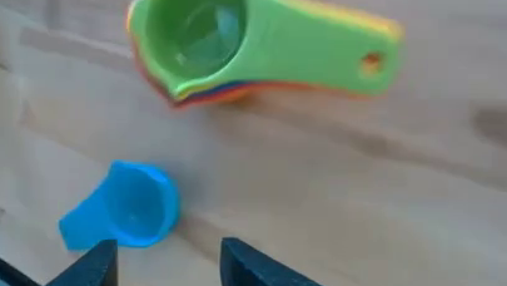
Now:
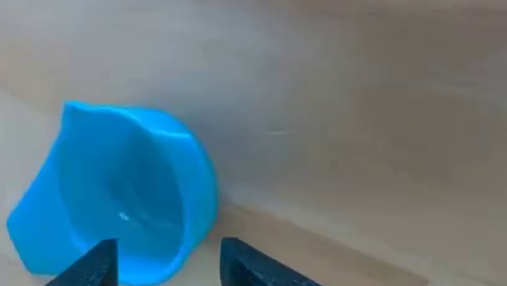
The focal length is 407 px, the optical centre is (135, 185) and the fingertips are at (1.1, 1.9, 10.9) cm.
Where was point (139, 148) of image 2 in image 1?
[146, 185]
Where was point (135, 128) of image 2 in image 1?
[147, 173]
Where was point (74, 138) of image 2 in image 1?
[115, 179]
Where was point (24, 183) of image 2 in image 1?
[74, 198]
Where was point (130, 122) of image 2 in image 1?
[146, 170]
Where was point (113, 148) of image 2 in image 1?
[133, 185]
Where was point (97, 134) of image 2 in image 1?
[128, 174]
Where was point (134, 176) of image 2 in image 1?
[143, 194]
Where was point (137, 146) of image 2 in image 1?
[145, 184]
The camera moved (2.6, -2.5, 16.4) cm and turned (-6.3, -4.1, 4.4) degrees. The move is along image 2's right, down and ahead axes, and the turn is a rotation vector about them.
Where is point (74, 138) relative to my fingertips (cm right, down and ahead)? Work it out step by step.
Match in image 1: (115, 179)
Lens distortion: small
Corrected for the turn = (115, 179) rotated by (6.3, 4.1, -4.4) degrees = (142, 134)
Disparity in x = 142 − 74 = 68 px
Pixels from centre = 142 − 135 = 7 px
Depth = (focal length × move right − pixels from centre × move ahead) ÷ disparity = (407 × 2.6 − 7 × 16.4) ÷ 68 = (1058.2 − 114.8) ÷ 68 = 943.4 ÷ 68 = 13.9 cm
Right of the camera = (x − centre x) × depth ÷ focal length = (74 − 135) × 13.9 ÷ 407 = -2.1 cm
Down from the camera = (y − centre y) × depth ÷ focal length = (138 − 185) × 13.9 ÷ 407 = -1.6 cm
From the fingertips = (right, down, depth) − fingertips = (-2.1, -1.6, 13.9) − (1.1, 1.9, 10.9) = (-3.2, -3.5, 3.0) cm
Between the fingers? no
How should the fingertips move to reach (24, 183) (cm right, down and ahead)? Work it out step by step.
Match in image 1: (74, 198)
Lens distortion: small
Corrected for the turn = (74, 198) rotated by (6.3, 4.1, -4.4) degrees = (103, 157)
Disparity in x = 103 − 24 = 79 px
Pixels from centre = 103 − 135 = -32 px
Depth = (focal length × move right − pixels from centre × move ahead) ÷ disparity = (407 × 2.6 − (-32) × 16.4) ÷ 79 = (1058.2 − (-524.8)) ÷ 79 = 1583 ÷ 79 = 20.0 cm
Right of the camera = (x − centre x) × depth ÷ focal length = (24 − 135) × 20.0 ÷ 407 = -5.5 cm
Down from the camera = (y − centre y) × depth ÷ focal length = (183 − 185) × 20.0 ÷ 407 = -0.1 cm
From the fingertips = (right, down, depth) − fingertips = (-5.5, -0.1, 20.0) − (1.1, 1.9, 10.9) = (-6.6, -2.0, 9.1) cm
Between the fingers? no
